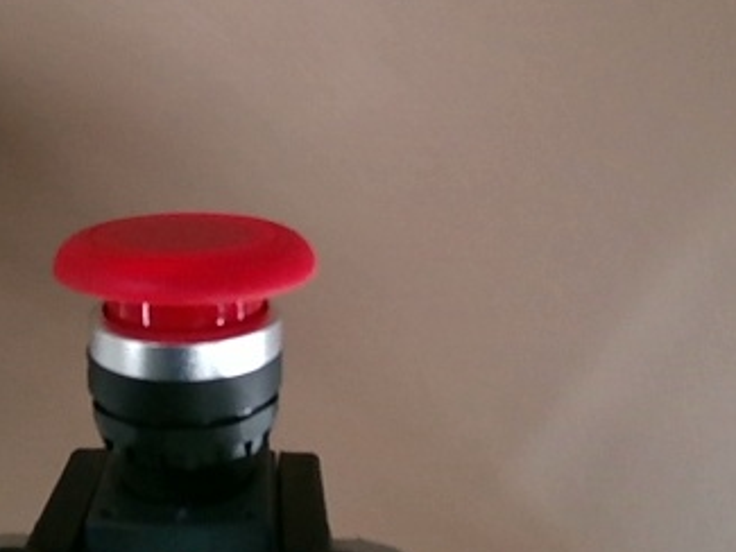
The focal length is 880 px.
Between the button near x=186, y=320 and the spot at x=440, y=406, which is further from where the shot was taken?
That's the spot at x=440, y=406.
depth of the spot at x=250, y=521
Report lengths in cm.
Roughly 13 cm from the viewpoint.
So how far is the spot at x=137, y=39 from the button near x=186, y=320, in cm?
Estimated: 25 cm.
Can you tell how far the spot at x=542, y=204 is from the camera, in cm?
I'd estimate 41 cm.
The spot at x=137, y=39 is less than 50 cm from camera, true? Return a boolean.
true
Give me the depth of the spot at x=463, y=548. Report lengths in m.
It's about 0.45 m away.
